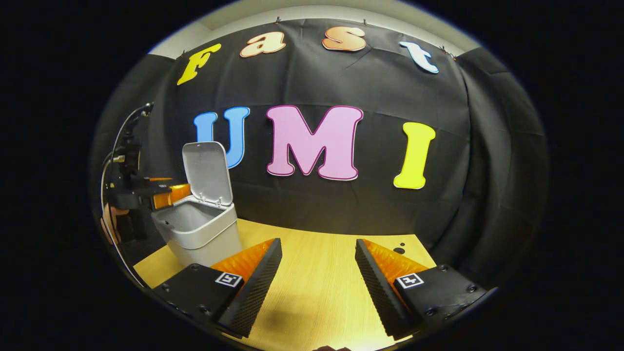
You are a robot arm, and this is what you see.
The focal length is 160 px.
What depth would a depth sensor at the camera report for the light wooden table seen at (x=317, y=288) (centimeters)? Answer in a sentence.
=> The depth is 39.1 centimetres.
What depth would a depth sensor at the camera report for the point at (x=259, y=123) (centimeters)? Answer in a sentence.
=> The depth is 54.0 centimetres.
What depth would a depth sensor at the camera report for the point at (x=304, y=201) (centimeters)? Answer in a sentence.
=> The depth is 64.7 centimetres.
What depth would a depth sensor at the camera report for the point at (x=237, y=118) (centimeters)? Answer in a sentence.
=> The depth is 53.4 centimetres.
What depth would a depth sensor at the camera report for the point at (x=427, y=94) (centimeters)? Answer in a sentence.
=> The depth is 44.0 centimetres.
